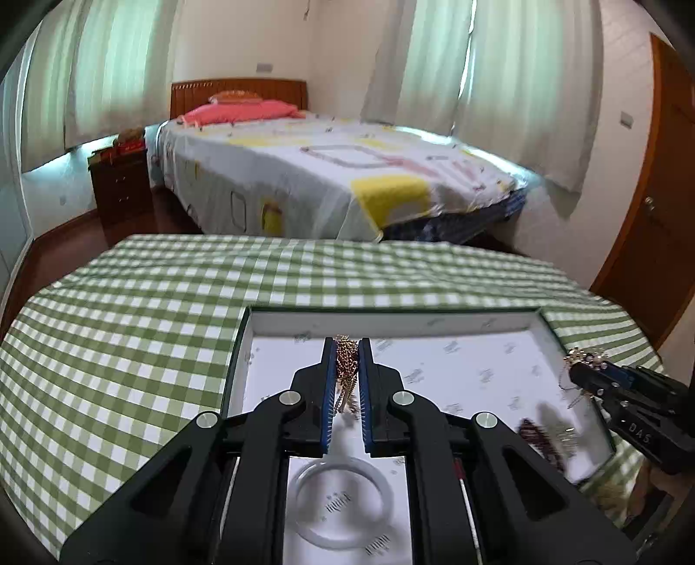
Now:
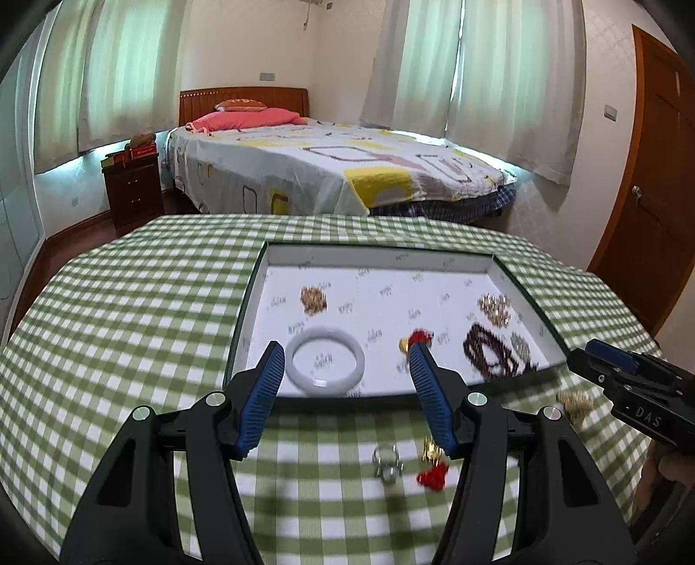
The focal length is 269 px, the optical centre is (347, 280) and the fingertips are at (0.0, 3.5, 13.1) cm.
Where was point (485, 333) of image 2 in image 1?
[533, 430]
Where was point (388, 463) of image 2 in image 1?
out of view
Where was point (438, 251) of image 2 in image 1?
[478, 312]
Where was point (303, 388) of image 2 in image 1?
[312, 540]
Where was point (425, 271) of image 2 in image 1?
[460, 336]
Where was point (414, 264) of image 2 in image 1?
[448, 328]
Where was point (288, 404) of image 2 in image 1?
out of view
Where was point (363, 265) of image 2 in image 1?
[383, 334]
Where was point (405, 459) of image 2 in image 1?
out of view
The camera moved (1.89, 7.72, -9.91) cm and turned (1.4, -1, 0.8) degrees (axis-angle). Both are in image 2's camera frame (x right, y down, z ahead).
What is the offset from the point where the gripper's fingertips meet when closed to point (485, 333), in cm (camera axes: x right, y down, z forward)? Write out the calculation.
Match in image 1: (533, 430)
Lens distortion: too large to triangulate
Depth by eye: about 26.2 cm
Right of the camera: about 15.1 cm
Down from the camera: about 5.8 cm
Offset = (right, down, depth) - fingertips = (15.1, 5.8, 26.2) - (0.0, 3.5, 13.1) = (15.1, 2.3, 13.1) cm
Would the fingertips close on that exact spot? no
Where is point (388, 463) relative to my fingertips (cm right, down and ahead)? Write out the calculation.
Match in image 1: out of view, so can't triangulate
Depth by eye: about 15.7 cm
Right of the camera: about 2.9 cm
Down from the camera: about 13.0 cm
Offset = (right, down, depth) - fingertips = (2.9, 13.0, 15.7) - (0.0, 3.5, 13.1) = (2.9, 9.5, 2.6) cm
Would the fingertips close on that exact spot? no
